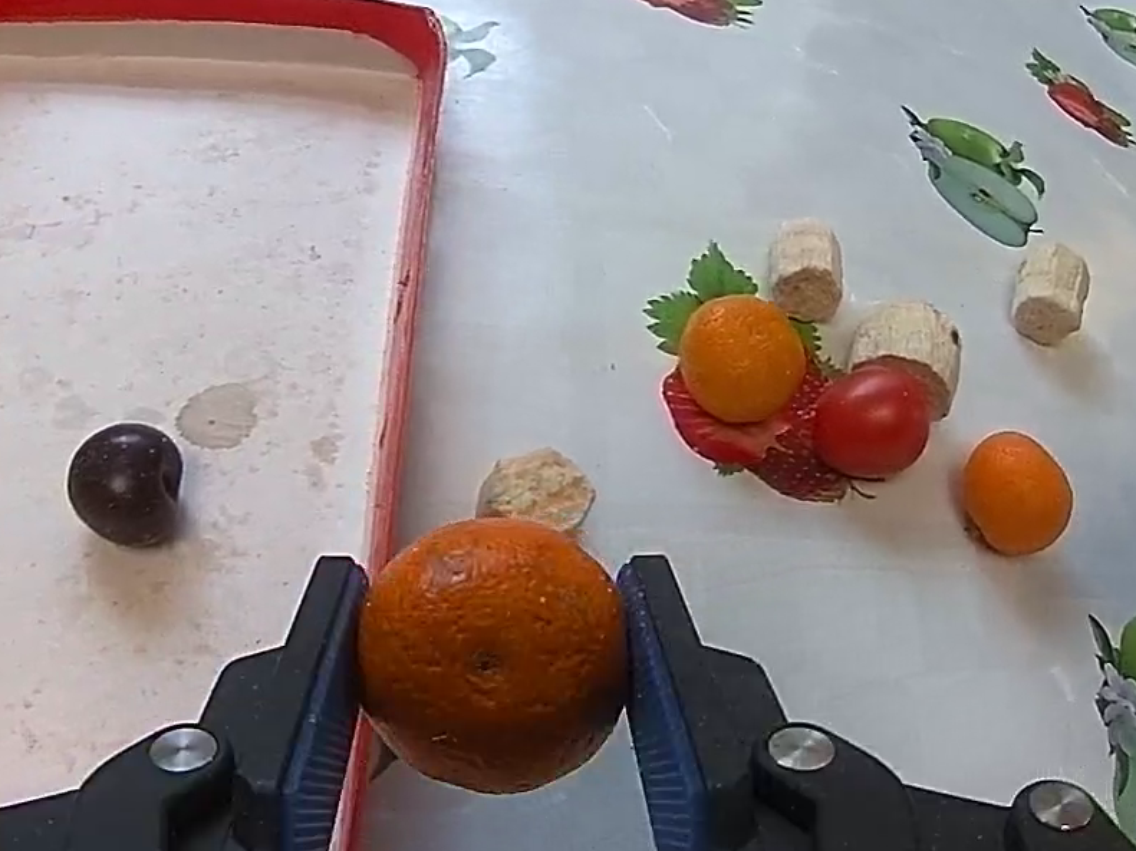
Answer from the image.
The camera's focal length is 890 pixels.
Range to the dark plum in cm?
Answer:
18.2
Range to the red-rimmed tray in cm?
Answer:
26.1
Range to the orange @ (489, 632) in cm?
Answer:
10.0
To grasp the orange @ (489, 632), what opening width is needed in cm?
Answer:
3.3
